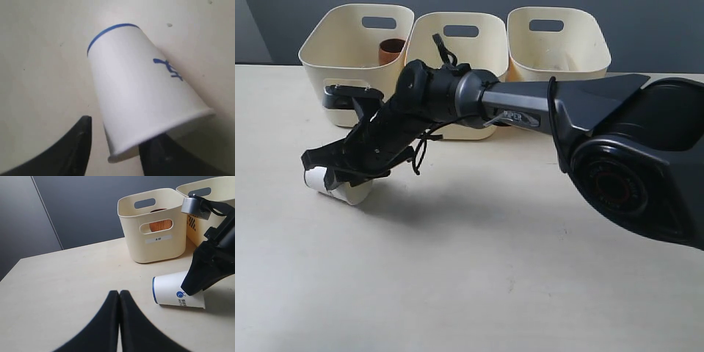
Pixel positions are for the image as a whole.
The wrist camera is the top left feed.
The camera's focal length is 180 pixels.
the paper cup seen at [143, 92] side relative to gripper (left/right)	right
